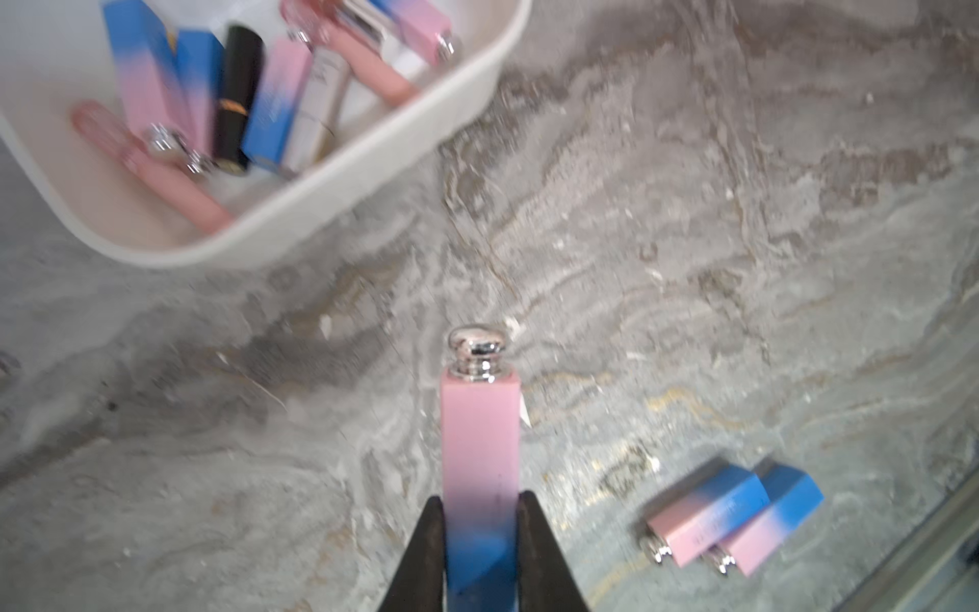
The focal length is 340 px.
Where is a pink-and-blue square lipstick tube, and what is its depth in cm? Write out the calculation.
Position in the image: (729, 498)
Endpoints: (648, 553), (759, 481)
Size in pixels = sqrt((759 - 648)^2 + (553 - 481)^2) = 132 px
Actual size ≈ 7.7 cm
Distance = focal length * actual size / size in pixels = 340 * 7.7 / 132 = 19.8 cm
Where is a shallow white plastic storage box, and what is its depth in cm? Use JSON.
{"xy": [287, 211], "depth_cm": 15.1}
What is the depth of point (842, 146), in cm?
25.0
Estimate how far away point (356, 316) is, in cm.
20.8
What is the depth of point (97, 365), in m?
0.193
